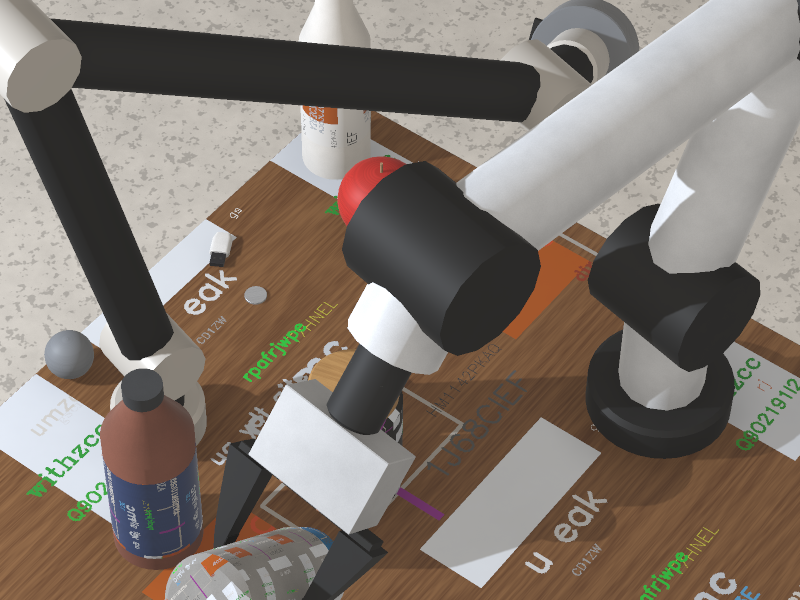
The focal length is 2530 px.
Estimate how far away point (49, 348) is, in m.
2.028
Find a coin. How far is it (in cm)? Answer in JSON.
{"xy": [255, 295], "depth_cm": 210.7}
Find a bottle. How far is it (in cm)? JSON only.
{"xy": [151, 474], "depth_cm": 183.8}
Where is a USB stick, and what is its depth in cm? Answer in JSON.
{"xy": [220, 248], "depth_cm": 213.3}
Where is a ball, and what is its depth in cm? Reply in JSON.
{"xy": [69, 354], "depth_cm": 202.2}
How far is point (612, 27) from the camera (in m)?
1.964
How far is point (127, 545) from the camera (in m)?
1.918
